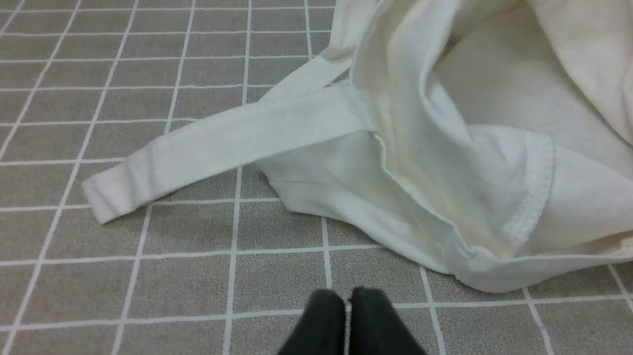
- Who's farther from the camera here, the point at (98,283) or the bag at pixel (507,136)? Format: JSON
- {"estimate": "point at (98,283)"}
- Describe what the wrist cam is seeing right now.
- A cream fabric item with a flat strap, probably a cloth bag, is lying crumpled on a dark surface marked with a light grid. The strap sticks out to the left, and the dark gripper tips show at the bottom edge. Nothing is between the tips.
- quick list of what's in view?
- Crumpled fabric item with a strap, gridded surface, gripper tips
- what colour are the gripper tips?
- Black
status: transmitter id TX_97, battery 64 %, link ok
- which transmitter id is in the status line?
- The transmitter id is TX_97.
